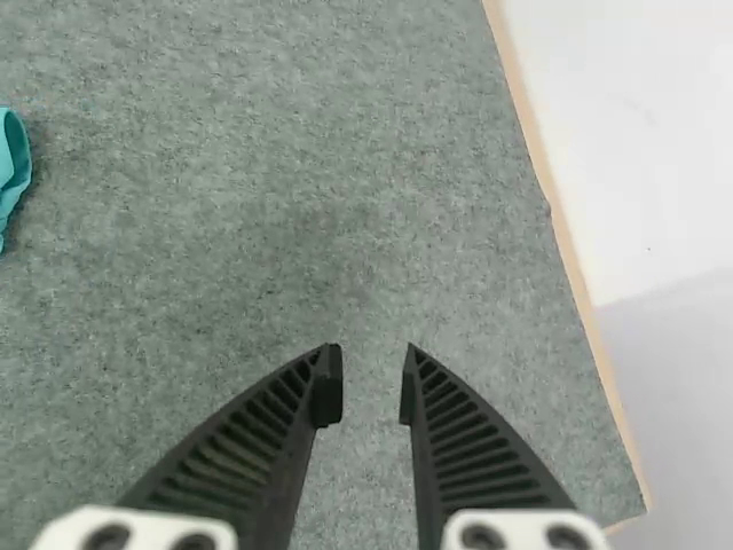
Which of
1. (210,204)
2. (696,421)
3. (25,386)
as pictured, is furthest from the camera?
(696,421)

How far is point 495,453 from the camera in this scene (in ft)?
0.307

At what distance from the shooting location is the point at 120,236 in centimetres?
32.5

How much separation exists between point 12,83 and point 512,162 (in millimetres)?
415

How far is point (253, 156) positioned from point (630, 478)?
431mm

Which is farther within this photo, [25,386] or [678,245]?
[678,245]

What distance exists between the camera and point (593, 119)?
1.667ft

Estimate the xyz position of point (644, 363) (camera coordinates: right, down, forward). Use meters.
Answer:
(0.248, 0.082, 0.483)

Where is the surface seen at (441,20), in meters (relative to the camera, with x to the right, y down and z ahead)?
(0.066, -0.264, 0.535)

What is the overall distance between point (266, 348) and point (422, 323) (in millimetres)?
129

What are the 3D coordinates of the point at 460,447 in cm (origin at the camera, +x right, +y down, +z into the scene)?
(1.6, 3.2, 9.6)

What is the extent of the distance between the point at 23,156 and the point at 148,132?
0.079 metres

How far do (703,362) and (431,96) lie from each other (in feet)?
1.109

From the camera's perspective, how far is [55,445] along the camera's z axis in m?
0.276

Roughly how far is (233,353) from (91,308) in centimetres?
8.7

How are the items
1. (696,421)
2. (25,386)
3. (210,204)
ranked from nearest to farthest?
1. (25,386)
2. (210,204)
3. (696,421)

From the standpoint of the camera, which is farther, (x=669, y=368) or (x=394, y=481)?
(x=669, y=368)

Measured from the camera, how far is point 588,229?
20.45 inches

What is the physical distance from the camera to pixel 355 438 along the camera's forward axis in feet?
1.178

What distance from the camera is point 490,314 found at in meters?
0.450

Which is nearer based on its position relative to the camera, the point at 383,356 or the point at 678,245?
the point at 383,356

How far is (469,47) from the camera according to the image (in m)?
0.543

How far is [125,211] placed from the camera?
331mm
